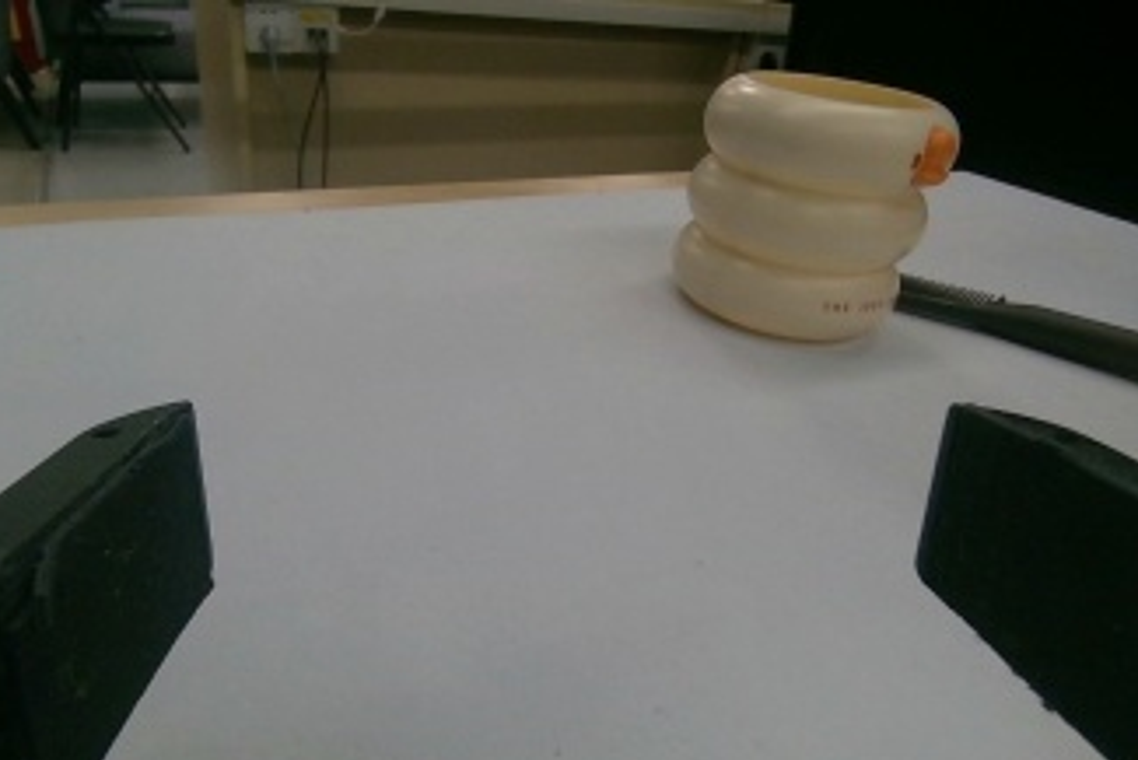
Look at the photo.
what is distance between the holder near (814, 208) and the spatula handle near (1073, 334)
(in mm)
147

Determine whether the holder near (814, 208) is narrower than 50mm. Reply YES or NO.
NO.

